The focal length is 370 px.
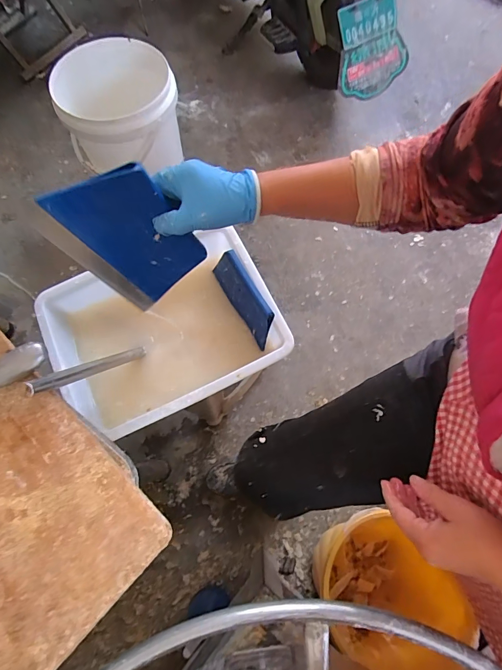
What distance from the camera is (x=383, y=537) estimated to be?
752mm

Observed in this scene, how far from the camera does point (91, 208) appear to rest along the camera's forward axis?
368 millimetres

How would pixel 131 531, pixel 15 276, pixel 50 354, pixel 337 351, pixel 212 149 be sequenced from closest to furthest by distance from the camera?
pixel 131 531 < pixel 50 354 < pixel 337 351 < pixel 15 276 < pixel 212 149

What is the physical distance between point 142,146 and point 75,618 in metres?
0.968

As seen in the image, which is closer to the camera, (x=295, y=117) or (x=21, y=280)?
(x=21, y=280)

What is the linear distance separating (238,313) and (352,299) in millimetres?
510

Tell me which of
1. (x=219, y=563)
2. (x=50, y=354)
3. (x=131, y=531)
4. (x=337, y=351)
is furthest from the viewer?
(x=337, y=351)

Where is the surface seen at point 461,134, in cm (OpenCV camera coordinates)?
(16.7, -15.9, 29.0)

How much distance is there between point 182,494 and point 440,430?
666mm

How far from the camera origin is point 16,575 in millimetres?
350

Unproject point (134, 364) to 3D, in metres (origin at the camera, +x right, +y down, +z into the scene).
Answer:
(-0.199, 0.050, 0.628)

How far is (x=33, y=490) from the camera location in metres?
0.378

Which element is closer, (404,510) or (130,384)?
(404,510)

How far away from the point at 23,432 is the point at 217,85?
1424 mm

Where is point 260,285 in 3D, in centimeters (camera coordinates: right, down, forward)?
(1.6, -8.1, 60.2)

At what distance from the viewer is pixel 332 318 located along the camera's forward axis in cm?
103.6

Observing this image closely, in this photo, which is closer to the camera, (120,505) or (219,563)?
(120,505)

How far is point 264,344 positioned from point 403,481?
11.82 inches

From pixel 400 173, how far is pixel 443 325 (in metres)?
0.765

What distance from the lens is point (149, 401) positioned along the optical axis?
2.015 ft

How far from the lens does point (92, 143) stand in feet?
3.098

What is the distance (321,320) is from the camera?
1039 mm

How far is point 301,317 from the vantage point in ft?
3.429
